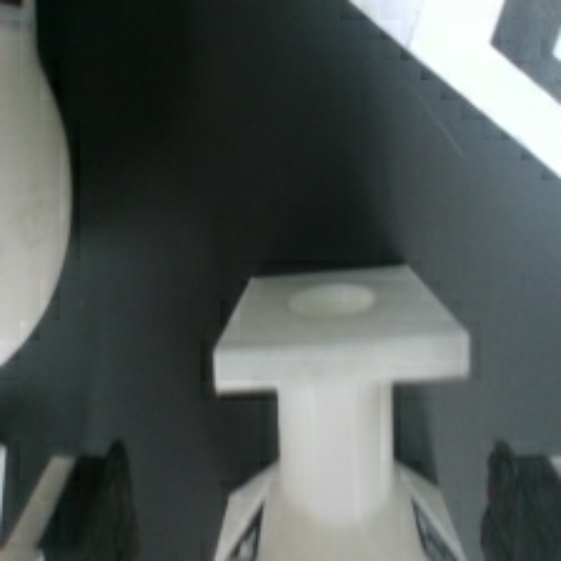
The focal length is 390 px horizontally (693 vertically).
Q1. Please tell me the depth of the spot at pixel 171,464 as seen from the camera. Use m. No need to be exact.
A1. 0.17 m.

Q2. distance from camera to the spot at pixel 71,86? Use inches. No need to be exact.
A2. 5 in.

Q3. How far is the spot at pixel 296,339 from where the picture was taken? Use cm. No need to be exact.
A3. 9 cm.

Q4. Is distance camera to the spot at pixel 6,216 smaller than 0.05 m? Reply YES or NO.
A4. NO.

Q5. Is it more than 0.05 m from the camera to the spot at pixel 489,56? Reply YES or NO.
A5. YES.

